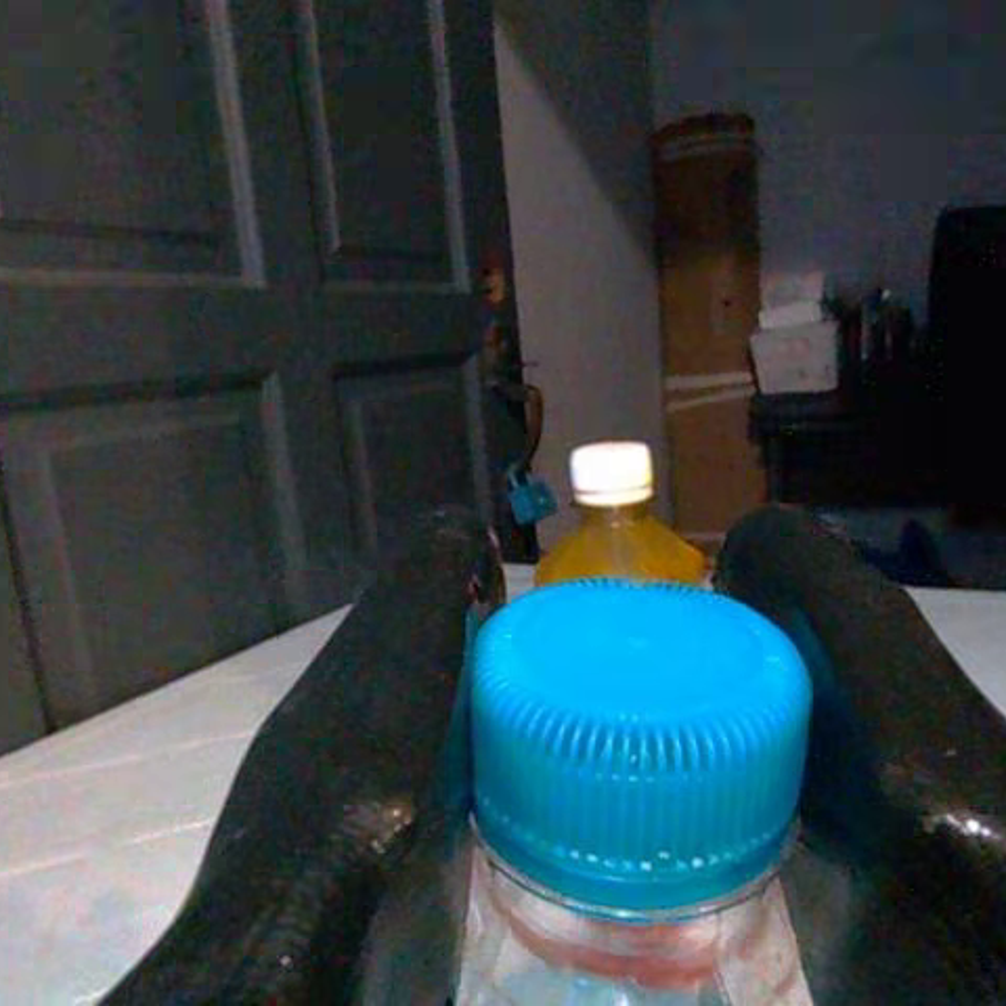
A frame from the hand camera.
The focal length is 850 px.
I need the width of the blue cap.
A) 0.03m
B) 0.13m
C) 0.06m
A)
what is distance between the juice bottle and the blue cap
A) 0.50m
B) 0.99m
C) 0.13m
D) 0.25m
D)
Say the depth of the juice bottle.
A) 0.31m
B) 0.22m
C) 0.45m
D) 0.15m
A)
